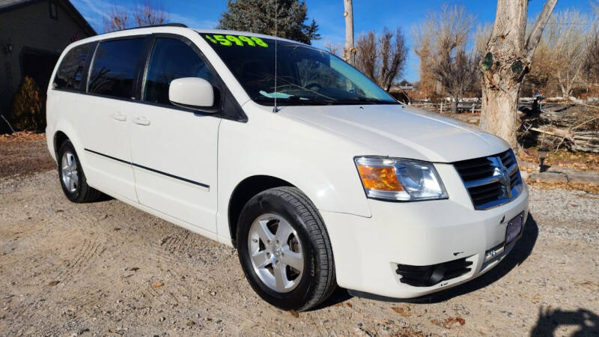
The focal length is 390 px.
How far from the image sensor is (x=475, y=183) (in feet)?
7.39

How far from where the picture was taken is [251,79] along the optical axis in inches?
112

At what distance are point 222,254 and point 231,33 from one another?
190 centimetres

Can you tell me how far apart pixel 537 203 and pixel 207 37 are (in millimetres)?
4373

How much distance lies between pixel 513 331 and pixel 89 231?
12.0ft

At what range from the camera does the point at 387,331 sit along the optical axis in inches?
91.9

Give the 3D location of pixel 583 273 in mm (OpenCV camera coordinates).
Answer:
(2217, 821, 3080)

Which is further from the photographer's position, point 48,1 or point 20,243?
point 48,1

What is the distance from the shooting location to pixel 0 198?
5.00 meters

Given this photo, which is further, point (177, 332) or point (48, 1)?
point (48, 1)

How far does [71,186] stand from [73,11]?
46.7 feet

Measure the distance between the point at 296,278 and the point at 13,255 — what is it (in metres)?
2.52

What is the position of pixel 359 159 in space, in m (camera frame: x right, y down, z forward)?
(0.32, -0.05, 2.09)

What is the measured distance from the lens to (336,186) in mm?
2113

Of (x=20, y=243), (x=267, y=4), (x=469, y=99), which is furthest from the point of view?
(x=469, y=99)

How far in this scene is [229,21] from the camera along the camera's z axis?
25.6 m

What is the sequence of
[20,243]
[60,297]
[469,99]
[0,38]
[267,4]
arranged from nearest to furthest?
[60,297]
[20,243]
[0,38]
[267,4]
[469,99]

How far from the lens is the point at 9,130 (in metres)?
12.5

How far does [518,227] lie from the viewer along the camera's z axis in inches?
100

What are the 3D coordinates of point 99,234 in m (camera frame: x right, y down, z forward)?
(-1.92, 0.63, 3.79)

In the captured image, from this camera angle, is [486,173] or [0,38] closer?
[486,173]

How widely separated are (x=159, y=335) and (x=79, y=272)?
3.85 ft

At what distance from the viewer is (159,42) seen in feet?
10.9
